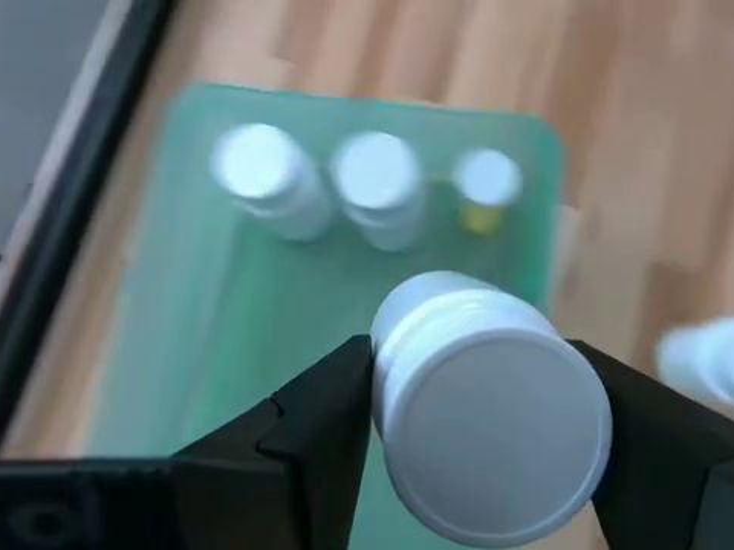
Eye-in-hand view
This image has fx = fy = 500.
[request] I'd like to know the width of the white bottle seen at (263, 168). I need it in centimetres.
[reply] approximately 3.6 cm
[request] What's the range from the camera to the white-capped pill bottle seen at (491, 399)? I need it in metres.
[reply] approximately 0.075 m
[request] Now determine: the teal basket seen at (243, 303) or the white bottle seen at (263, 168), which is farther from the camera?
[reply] the teal basket
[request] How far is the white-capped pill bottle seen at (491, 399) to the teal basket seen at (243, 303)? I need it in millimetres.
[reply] approximately 239 mm
